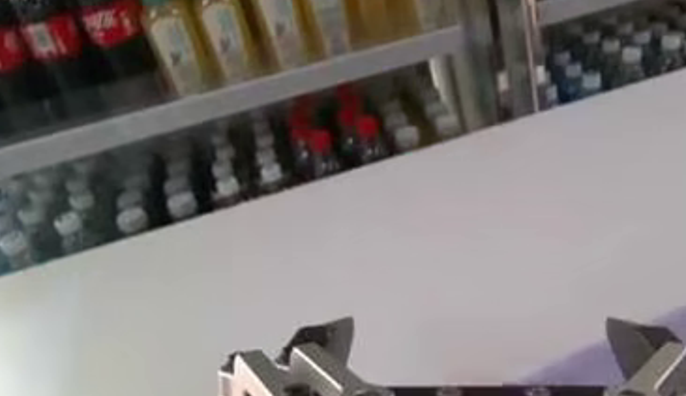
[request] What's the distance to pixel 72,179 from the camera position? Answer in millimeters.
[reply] ~1096mm
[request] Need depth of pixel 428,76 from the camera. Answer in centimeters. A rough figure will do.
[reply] ~118cm
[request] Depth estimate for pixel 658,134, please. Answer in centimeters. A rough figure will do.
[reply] ~37cm
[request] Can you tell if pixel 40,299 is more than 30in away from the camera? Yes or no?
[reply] no
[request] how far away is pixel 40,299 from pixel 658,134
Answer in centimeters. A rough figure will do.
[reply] ~39cm
